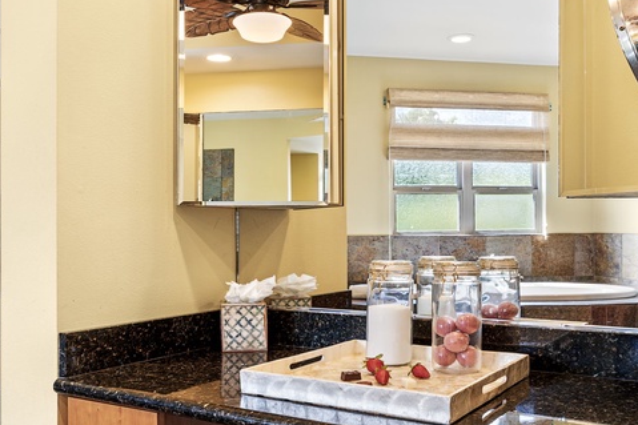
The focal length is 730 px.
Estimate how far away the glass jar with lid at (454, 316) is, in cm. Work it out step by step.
Edges: (457, 261), (456, 372)
Real size ≈ 24.1 cm
Apparent size = √((457 − 456)² + (372 − 261)²) = 111 px
Distance from the camera = focal length × real size / apparent size = 730 × 24.1 / 111 = 158.5 cm
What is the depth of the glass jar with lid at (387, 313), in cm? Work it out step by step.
Edges: (390, 260), (390, 366)
Real size ≈ 24.2 cm
Apparent size = 366 − 260 = 106 px
Distance from the camera = focal length × real size / apparent size = 730 × 24.2 / 106 = 166.7 cm
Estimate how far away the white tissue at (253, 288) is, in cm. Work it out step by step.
Edges: (224, 294), (274, 288)
Real size ≈ 13.5 cm
Apparent size = √((274 − 224)² + (294 − 288)²) = 50 px
Distance from the camera = focal length × real size / apparent size = 730 × 13.5 / 50 = 197.1 cm
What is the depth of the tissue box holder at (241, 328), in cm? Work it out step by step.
Edges: (244, 303), (244, 353)
Real size ≈ 13.6 cm
Apparent size = 353 − 303 = 50 px
Distance from the camera = focal length × real size / apparent size = 730 × 13.6 / 50 = 198.6 cm
